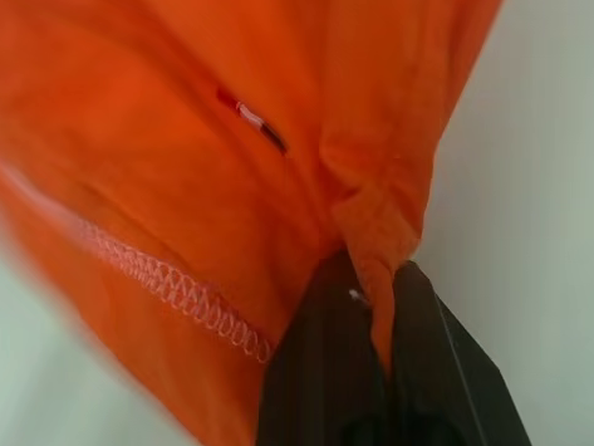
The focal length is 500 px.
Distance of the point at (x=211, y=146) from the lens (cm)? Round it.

9 centimetres

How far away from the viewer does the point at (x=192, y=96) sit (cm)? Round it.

10 centimetres

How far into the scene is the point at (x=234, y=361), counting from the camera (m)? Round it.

0.09 metres

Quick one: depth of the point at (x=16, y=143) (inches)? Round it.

4 inches

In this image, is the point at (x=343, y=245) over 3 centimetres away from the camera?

yes

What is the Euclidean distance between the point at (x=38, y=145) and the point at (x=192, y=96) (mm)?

39 millimetres

